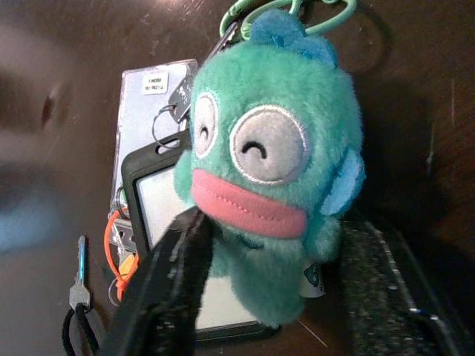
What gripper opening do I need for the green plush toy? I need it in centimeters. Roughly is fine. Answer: I'd say 5 centimeters.
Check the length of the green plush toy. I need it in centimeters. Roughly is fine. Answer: Estimated 9 centimeters.
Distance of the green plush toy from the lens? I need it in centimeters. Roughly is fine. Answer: Depth: 8 centimeters.
